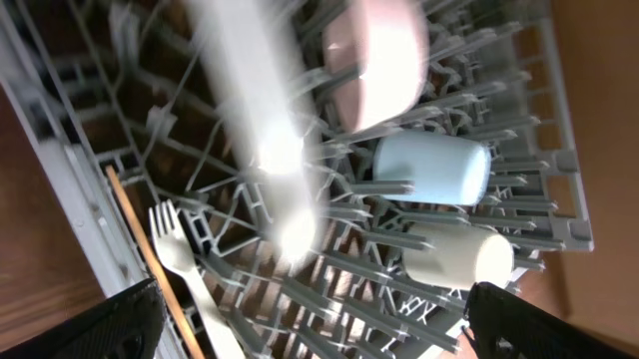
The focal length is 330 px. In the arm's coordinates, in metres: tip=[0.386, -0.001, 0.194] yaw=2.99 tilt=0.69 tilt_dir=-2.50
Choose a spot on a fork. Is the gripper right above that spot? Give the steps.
Fork: pixel (185, 264)
Spot straight below the gripper: (198, 231)
Gap right in the picture ≈ -0.011 m
Gap up in the picture ≈ -0.023 m
Picture right, in the arm's axes = (cos(yaw), sin(yaw)) = (cos(2.99), sin(2.99)) = (-0.989, 0.151)
Picture up, in the arm's axes = (-sin(yaw), cos(yaw)) = (-0.151, -0.989)
Move = gap right · picture right + gap up · picture up = -0.011 · (-0.989, 0.151) + (-0.023) · (-0.151, -0.989) = (0.014, 0.021) m
Goal = tip + move = (0.386, -0.001) + (0.014, 0.021) = (0.400, 0.020) m
Length of the move = √(0.014² + 0.021²) = 0.025 m
Lined up (within 0.02 m)? 0.025 ≥ 0.02, so no
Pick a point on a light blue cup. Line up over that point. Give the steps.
Light blue cup: pixel (430, 171)
Spot straight below the gripper: (198, 231)
Gap right in the picture ≈ 0.180 m
Gap up in the picture ≈ 0.051 m
Picture right, in the arm's axes = (cos(yaw), sin(yaw)) = (cos(2.99), sin(2.99)) = (-0.989, 0.151)
Picture up, in the arm's axes = (-sin(yaw), cos(yaw)) = (-0.151, -0.989)
Move = gap right · picture right + gap up · picture up = 0.180 · (-0.989, 0.151) + 0.051 · (-0.151, -0.989) = (-0.186, -0.023) m
Goal = tip + move = (0.386, -0.001) + (-0.186, -0.023) = (0.200, -0.024) m
Length of the move = √((-0.186)² + (-0.023)²) = 0.187 m
Lined up before moving (within 0.02 m)? 0.187 ≥ 0.02, so no
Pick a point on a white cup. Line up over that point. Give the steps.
White cup: pixel (454, 256)
Spot straight below the gripper: (198, 231)
Gap right in the picture ≈ 0.220 m
Gap up in the picture ≈ -0.029 m
Picture right, in the arm's axes = (cos(yaw), sin(yaw)) = (cos(2.99), sin(2.99)) = (-0.989, 0.151)
Picture up, in the arm's axes = (-sin(yaw), cos(yaw)) = (-0.151, -0.989)
Move = gap right · picture right + gap up · picture up = 0.220 · (-0.989, 0.151) + (-0.029) · (-0.151, -0.989) = (-0.213, 0.062) m
Goal = tip + move = (0.386, -0.001) + (-0.213, 0.062) = (0.173, 0.061) m
Length of the move = √((-0.213)² + 0.062²) = 0.222 m
Lined up before moving (within 0.02 m)? 0.222 ≥ 0.02, so no
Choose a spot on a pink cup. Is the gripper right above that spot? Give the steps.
Pink cup: pixel (377, 55)
Spot straight below the gripper: (198, 231)
Gap right in the picture ≈ 0.091 m
Gap up in the picture ≈ 0.121 m
Picture right, in the arm's axes = (cos(yaw), sin(yaw)) = (cos(2.99), sin(2.99)) = (-0.989, 0.151)
Picture up, in the arm's axes = (-sin(yaw), cos(yaw)) = (-0.151, -0.989)
Move = gap right · picture right + gap up · picture up = 0.091 · (-0.989, 0.151) + 0.121 · (-0.151, -0.989) = (-0.108, -0.106) m
Goal = tip + move = (0.386, -0.001) + (-0.108, -0.106) = (0.278, -0.107) m
Length of the move = √((-0.108)² + (-0.106)²) = 0.151 m
Lined up (within 0.02 m)? 0.151 ≥ 0.02, so no
